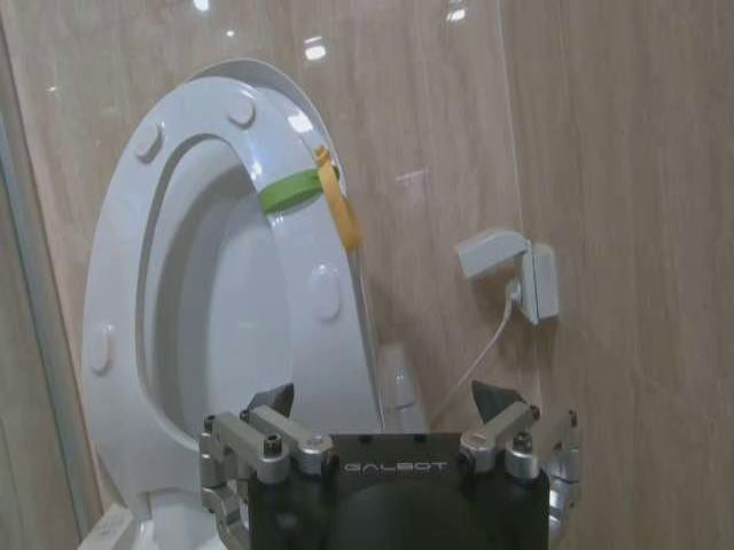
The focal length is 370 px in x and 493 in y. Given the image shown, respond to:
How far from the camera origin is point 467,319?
27.16 inches

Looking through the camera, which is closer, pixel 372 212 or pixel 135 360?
pixel 135 360

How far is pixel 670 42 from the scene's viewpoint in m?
0.294

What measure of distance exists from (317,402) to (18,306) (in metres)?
0.727

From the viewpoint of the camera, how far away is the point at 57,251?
2.393 feet

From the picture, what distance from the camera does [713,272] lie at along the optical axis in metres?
0.280

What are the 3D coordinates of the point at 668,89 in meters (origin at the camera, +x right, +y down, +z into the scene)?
(0.243, -0.116, 0.301)

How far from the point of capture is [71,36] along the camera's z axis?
0.721 m

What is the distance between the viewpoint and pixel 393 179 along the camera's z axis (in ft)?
2.277

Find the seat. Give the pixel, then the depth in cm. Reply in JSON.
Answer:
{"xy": [189, 334], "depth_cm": 50.5}

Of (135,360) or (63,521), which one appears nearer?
(135,360)

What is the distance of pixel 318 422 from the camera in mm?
410

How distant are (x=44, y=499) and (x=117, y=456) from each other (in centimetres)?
54.1

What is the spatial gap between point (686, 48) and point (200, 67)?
728 mm

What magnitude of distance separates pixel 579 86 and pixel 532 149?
15.2cm

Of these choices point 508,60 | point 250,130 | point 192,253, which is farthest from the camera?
point 508,60

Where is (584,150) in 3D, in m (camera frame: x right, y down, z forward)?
(0.253, -0.114, 0.438)

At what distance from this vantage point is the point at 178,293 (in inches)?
19.69
